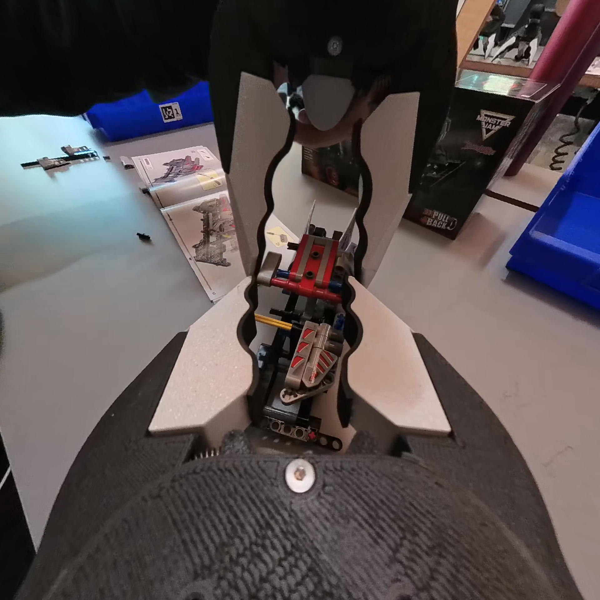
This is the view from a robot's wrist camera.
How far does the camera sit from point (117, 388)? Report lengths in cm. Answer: 19.3 cm
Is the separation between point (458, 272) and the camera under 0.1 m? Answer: no
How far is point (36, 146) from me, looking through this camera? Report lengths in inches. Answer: 18.7 in
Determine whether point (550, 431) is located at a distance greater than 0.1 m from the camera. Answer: yes
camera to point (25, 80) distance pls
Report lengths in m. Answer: 0.191 m
